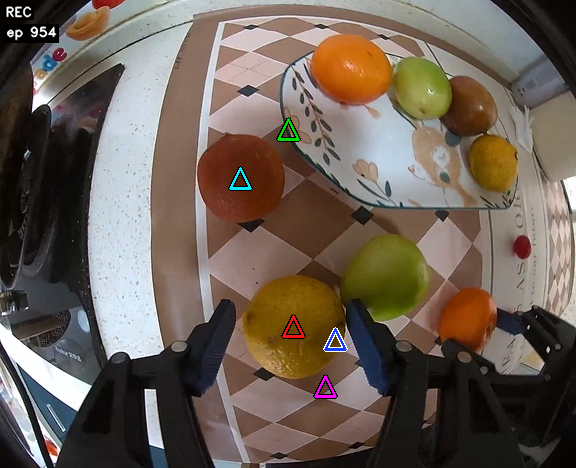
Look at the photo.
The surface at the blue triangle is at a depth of 10 cm.
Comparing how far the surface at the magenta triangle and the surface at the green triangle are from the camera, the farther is the surface at the magenta triangle.
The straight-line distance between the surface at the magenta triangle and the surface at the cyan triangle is 17 cm.
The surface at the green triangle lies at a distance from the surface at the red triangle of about 12 cm.
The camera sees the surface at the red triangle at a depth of 10 cm.
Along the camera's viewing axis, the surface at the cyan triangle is 11 cm out.
